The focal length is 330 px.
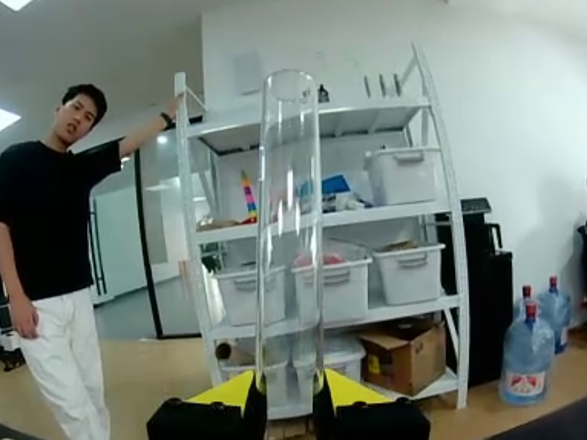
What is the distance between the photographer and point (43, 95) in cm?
244.2

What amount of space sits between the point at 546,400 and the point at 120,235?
3.97 m

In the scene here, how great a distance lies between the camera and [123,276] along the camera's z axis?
328.7 centimetres

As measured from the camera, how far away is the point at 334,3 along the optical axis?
5.996 feet

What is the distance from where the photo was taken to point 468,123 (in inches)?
68.29

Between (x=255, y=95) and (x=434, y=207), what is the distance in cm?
121.6

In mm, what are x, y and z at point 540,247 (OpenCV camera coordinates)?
(1600, 131, 1654)

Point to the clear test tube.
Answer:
(287, 250)

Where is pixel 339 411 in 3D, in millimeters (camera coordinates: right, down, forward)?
(14, 57, 84)

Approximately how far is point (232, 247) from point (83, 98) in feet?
3.69

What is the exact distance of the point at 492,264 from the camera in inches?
53.94

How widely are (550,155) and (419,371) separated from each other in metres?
1.70

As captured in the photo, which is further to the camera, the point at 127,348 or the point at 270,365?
the point at 127,348

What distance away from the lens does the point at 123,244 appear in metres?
3.29

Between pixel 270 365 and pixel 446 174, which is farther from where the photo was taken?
pixel 446 174

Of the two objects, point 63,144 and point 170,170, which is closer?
point 63,144

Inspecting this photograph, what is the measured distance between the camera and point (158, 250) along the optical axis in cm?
324.3

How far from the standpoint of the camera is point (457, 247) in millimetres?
1251
